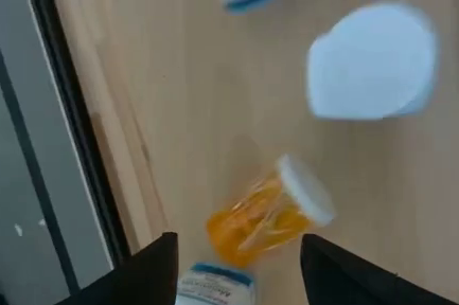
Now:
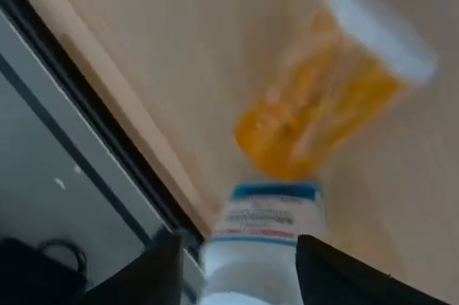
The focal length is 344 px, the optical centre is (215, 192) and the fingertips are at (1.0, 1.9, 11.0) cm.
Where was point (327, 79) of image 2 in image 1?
[270, 206]
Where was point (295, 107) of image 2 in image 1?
[248, 218]
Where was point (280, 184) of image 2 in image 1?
[228, 270]
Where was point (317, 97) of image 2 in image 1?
[262, 216]
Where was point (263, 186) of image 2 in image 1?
[216, 268]
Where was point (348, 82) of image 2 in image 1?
[281, 212]
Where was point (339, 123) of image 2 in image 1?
[271, 236]
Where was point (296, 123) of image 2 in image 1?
[247, 229]
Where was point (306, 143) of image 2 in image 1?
[248, 244]
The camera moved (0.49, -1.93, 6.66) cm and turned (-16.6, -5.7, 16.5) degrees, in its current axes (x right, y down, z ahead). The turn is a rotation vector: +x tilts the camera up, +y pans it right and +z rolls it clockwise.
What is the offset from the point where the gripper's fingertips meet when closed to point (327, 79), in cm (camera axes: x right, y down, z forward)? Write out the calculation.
In image 1: (270, 206)
Lens distortion: small
Corrected for the turn = (270, 206) rotated by (16.6, 5.7, -16.5) degrees = (295, 82)
Disparity in x = 295 - 327 = -32 px
Pixels from centre = 295 - 215 = 80 px
Depth = (focal length × move right - pixels from centre × move ahead) / disparity = (344 × 0.49 - 80 × 6.66) / (-32) = (168.56 - 532.8) / (-32) = -364.24 / (-32) = 11.4 cm
Right of the camera = (x - centre x) × depth / focal length = (327 - 215) × 11.4 / 344 = 3.7 cm
Down from the camera = (y - centre y) × depth / focal length = (79 - 192) × 11.4 / 344 = -3.7 cm
Offset = (right, down, depth) - fingertips = (3.7, -3.7, 11.4) - (1.0, 1.9, 11.0) = (2.7, -5.6, 0.4) cm
If I closed now, would that point be between the fingertips? no
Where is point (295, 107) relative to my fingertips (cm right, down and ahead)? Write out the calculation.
In image 1: (248, 218)
Lens distortion: small
Corrected for the turn = (248, 218) rotated by (16.6, 5.7, -16.5) degrees = (276, 102)
Disparity in x = 276 - 295 = -19 px
Pixels from centre = 276 - 215 = 61 px
Depth = (focal length × move right - pixels from centre × move ahead) / disparity = (344 × 0.49 - 61 × 6.66) / (-19) = (168.56 - 406.26) / (-19) = -237.7 / (-19) = 12.5 cm
Right of the camera = (x - centre x) × depth / focal length = (295 - 215) × 12.5 / 344 = 2.9 cm
Down from the camera = (y - centre y) × depth / focal length = (107 - 192) × 12.5 / 344 = -3.1 cm
Offset = (right, down, depth) - fingertips = (2.9, -3.1, 12.5) - (1.0, 1.9, 11.0) = (1.9, -5.0, 1.5) cm
If I closed now, would that point be between the fingertips? no
